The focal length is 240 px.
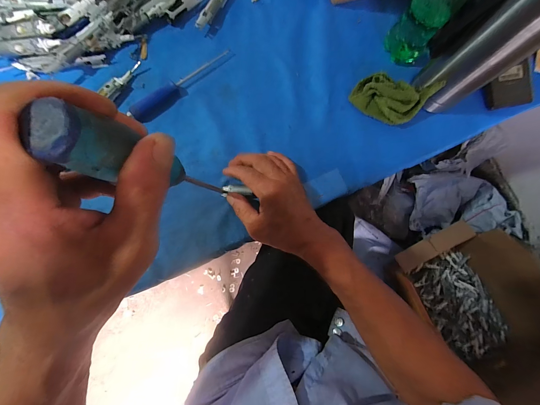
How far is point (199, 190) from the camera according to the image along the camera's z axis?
1.144 feet

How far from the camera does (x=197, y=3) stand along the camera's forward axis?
1.276 ft

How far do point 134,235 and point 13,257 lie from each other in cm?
4.4

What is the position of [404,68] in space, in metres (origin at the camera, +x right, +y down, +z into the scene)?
(0.222, -0.222, 0.404)

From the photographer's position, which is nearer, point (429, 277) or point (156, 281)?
point (156, 281)

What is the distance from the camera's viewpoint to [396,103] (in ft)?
1.214

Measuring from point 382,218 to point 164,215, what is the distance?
2.903 ft

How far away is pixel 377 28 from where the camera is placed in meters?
0.421

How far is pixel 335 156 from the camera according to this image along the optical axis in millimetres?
375

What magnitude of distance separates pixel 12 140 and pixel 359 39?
48.3 cm

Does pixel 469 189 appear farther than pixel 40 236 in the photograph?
Yes

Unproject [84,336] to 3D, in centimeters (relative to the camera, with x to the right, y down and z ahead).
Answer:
(-10.4, 7.5, 13.7)

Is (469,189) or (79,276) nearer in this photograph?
(79,276)

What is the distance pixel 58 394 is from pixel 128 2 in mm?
469

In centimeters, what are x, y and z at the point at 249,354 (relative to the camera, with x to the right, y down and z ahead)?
(-3.0, 22.2, 35.6)

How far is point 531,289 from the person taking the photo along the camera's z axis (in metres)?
0.704

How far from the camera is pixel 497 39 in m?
0.291

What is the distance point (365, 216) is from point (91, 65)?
955mm

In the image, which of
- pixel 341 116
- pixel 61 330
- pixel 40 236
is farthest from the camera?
pixel 341 116

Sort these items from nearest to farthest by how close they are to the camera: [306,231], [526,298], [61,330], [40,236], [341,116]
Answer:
1. [40,236]
2. [61,330]
3. [306,231]
4. [341,116]
5. [526,298]

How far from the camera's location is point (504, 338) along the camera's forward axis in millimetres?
851

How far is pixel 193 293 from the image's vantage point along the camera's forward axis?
919 millimetres

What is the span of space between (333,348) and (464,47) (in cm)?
44.4
